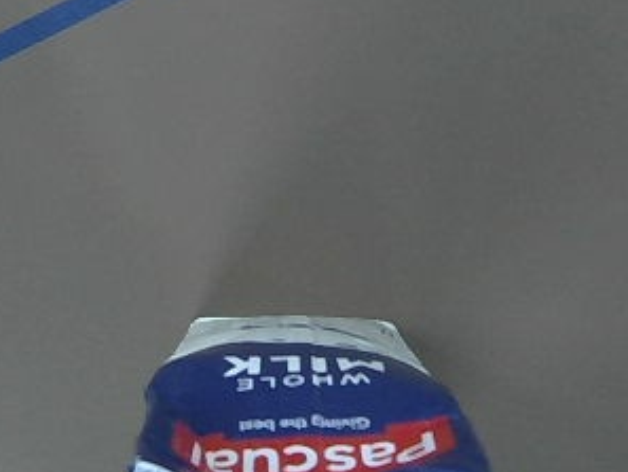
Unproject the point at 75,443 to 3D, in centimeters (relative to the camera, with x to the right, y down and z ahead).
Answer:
(-8.7, 7.5, 35.9)

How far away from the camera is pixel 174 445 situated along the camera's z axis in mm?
200

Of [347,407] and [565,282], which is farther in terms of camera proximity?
[565,282]

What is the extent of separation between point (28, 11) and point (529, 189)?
0.197 m

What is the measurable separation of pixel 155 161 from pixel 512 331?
0.469 feet

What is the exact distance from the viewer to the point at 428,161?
363 mm

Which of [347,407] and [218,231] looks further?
[218,231]

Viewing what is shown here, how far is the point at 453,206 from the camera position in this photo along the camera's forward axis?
14.32 inches

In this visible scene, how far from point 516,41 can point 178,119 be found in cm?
12.8

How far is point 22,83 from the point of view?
0.358 m

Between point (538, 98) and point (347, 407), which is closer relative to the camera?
point (347, 407)

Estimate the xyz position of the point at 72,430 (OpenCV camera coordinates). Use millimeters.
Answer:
(-88, 71, 359)

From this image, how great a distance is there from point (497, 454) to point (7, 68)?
22.7 cm

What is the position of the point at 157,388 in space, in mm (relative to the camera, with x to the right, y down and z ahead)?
(-38, 36, 237)

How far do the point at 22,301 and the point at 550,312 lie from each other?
192 mm

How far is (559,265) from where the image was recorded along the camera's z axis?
14.37 inches

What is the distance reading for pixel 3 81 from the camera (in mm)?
358

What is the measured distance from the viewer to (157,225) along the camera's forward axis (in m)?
0.360

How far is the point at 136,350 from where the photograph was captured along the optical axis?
0.360 metres

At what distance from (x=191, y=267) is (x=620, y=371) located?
6.19 inches

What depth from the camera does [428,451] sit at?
0.195 m
